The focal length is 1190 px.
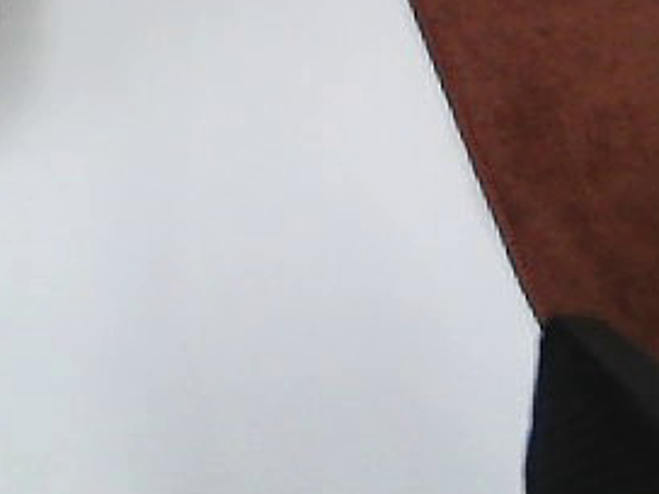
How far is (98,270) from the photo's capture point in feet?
1.395

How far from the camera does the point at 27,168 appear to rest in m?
0.449

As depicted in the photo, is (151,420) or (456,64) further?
(456,64)

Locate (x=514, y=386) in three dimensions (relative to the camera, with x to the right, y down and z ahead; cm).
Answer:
(6.0, 4.4, 40.5)

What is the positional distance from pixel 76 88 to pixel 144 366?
12.8cm

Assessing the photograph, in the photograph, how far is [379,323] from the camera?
0.417 m

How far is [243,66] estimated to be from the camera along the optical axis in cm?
47.9

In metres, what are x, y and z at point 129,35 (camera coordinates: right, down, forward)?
(-0.083, -0.088, 0.488)

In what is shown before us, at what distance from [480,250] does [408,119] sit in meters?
0.064

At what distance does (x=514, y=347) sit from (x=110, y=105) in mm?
180

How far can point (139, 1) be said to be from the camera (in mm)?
498

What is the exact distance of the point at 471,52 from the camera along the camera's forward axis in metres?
0.485

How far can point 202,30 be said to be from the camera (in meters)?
0.489

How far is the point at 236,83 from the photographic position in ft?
1.555

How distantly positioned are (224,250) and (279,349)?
0.044 metres

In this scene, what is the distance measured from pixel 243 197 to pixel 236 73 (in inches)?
2.40

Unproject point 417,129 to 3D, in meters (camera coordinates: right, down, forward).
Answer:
(0.034, -0.045, 0.463)

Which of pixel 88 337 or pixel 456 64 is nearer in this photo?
pixel 88 337

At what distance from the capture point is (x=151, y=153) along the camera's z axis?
1.488 feet

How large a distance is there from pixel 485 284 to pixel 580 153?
7.0cm
